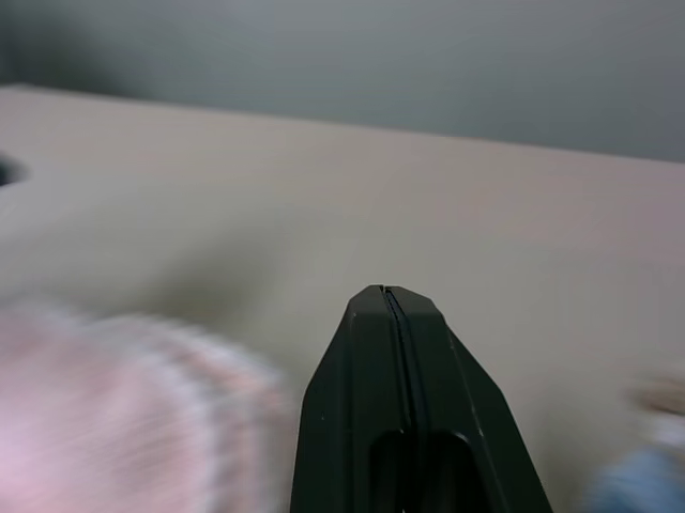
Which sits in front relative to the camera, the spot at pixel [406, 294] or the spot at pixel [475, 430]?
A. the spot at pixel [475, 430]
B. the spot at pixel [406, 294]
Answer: A. the spot at pixel [475, 430]
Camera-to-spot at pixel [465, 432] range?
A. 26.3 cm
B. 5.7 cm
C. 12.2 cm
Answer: B. 5.7 cm
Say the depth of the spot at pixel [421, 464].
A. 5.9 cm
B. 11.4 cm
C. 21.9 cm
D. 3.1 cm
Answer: A. 5.9 cm
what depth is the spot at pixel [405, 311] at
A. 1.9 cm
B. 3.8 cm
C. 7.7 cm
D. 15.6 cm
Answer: C. 7.7 cm
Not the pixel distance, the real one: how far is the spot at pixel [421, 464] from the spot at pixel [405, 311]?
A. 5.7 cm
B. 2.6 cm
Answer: B. 2.6 cm
